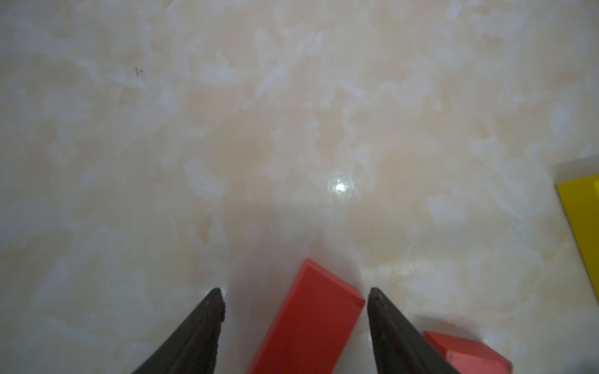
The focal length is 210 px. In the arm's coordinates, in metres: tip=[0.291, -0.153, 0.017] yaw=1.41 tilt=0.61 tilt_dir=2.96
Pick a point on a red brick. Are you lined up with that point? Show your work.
Red brick: pixel (311, 323)
Where the gripper would land if lowered straight down: (296, 300)
Offset right in the picture ≈ 0.005 m
Offset up in the picture ≈ -0.005 m
Picture right, in the arm's axes = (cos(yaw), sin(yaw)) = (cos(1.41), sin(1.41)) = (0.160, 0.987)
Picture up, in the arm's axes = (-sin(yaw), cos(yaw)) = (-0.987, 0.160)
Move = offset right · picture right + offset up · picture up = 0.005 · (0.160, 0.987) + (-0.005) · (-0.987, 0.160) = (0.006, 0.004) m
Goal = tip + move = (0.291, -0.153) + (0.006, 0.004) = (0.297, -0.149) m
Distance to move = √(0.006² + 0.004²) = 0.007 m
Lined up (within 0.02 m)? 0.007 < 0.02, so yes
